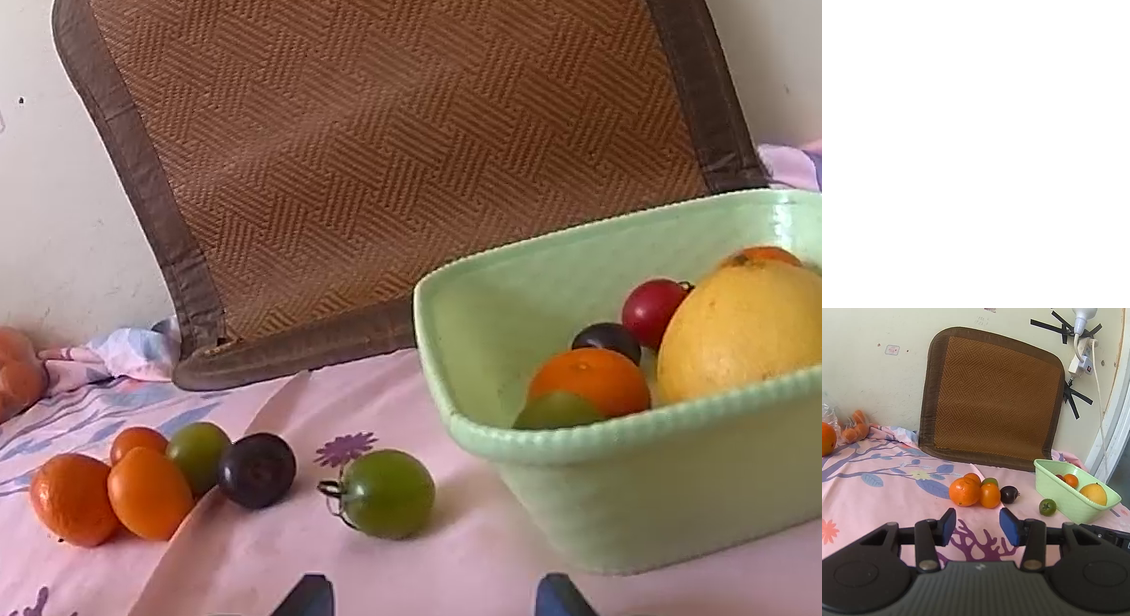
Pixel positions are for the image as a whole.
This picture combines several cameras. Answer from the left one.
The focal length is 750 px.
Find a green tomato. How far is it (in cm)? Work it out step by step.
Position in the image: (388, 493)
Edge pixels: (358, 457), (415, 536)
Size in pixels = √((415 − 358)² + (536 − 457)²) = 97 px
Physical size ≈ 3.0 cm
Depth = focal length × physical size / size in pixels = 750 × 3.0 / 97 = 23.2 cm
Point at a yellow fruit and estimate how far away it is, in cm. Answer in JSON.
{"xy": [758, 328], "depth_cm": 17.4}
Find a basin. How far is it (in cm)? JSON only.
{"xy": [748, 463], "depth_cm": 16.1}
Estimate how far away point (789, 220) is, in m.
0.286
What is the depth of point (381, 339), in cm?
40.6
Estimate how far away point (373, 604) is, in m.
0.205
